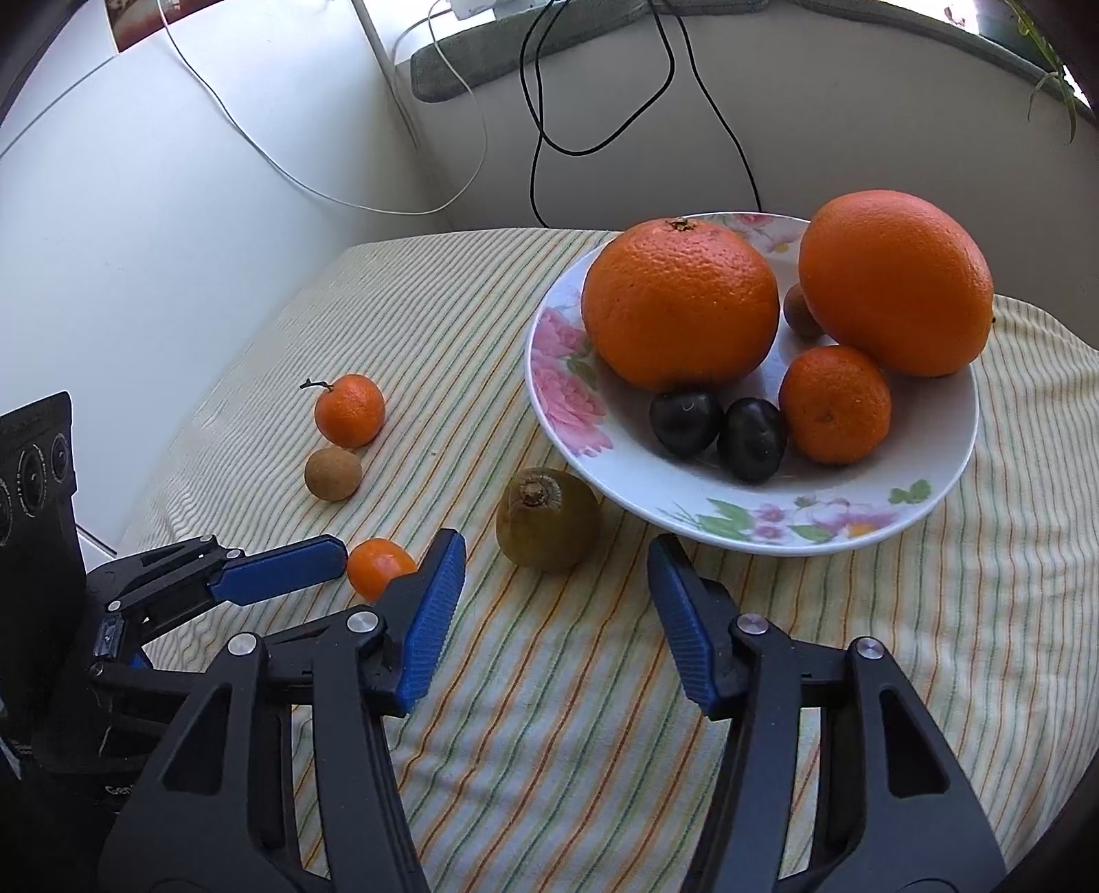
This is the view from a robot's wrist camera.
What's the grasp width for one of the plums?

Approx. 2.3 cm

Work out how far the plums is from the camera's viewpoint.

Approx. 12.6 cm

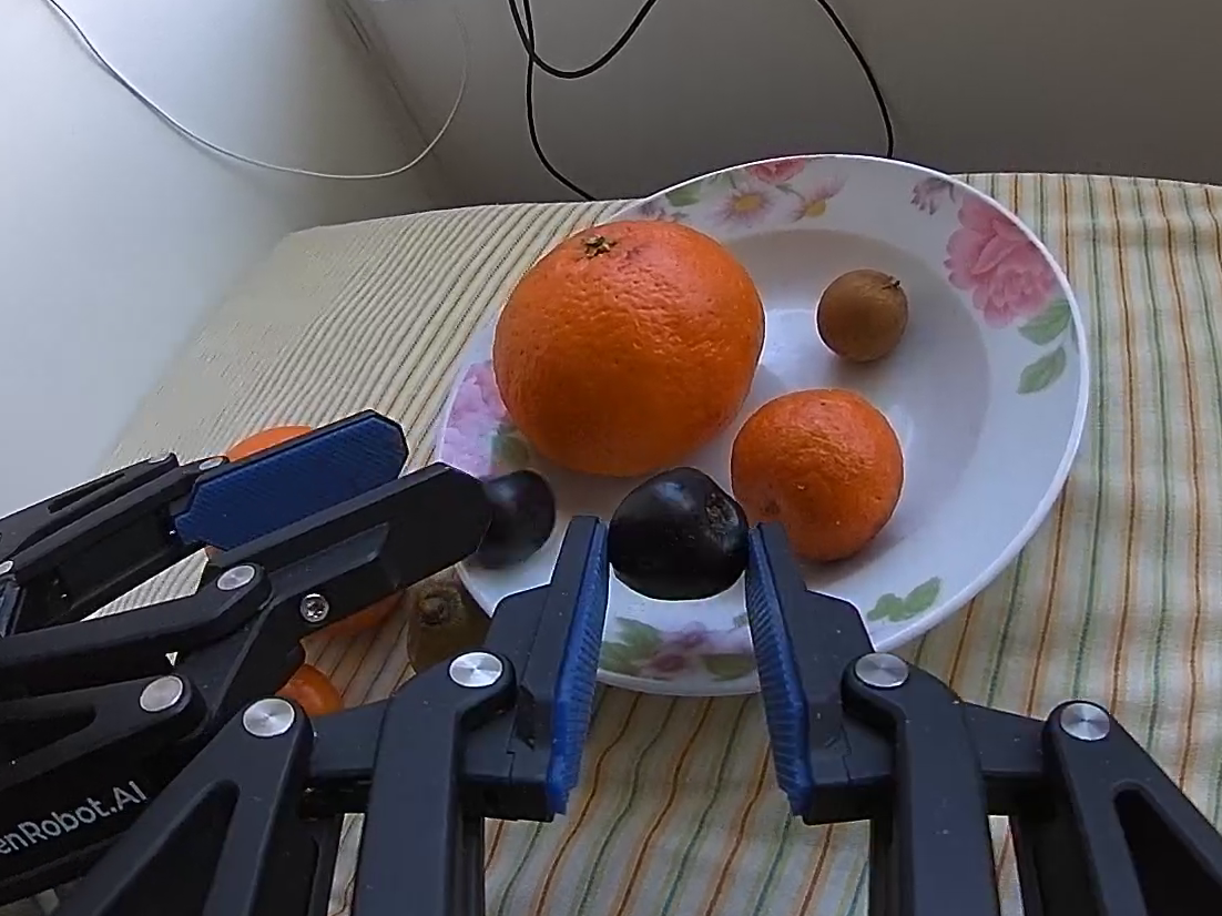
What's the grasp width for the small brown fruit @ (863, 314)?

Approx. 2.6 cm

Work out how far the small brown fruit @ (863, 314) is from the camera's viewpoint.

Approx. 18.1 cm

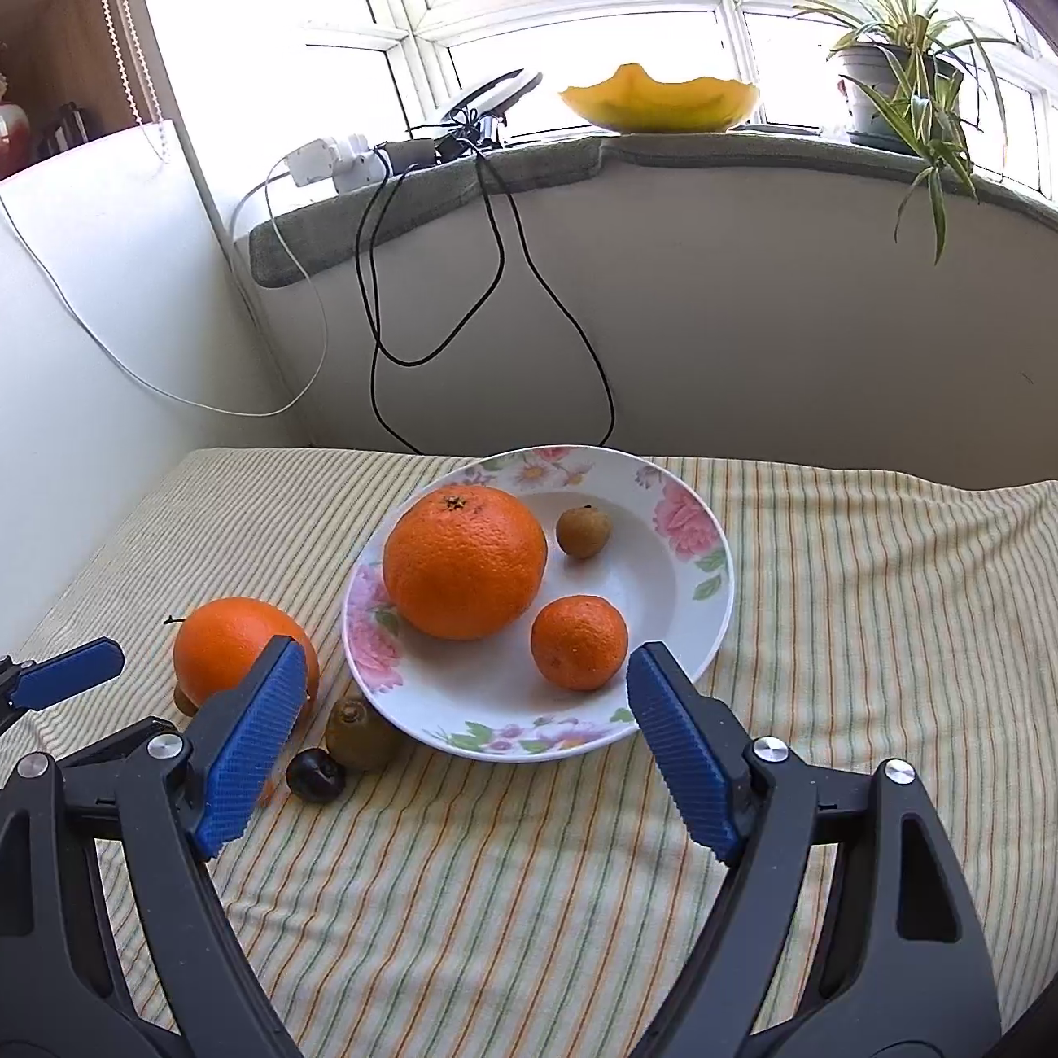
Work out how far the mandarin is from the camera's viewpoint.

Approx. 18.0 cm

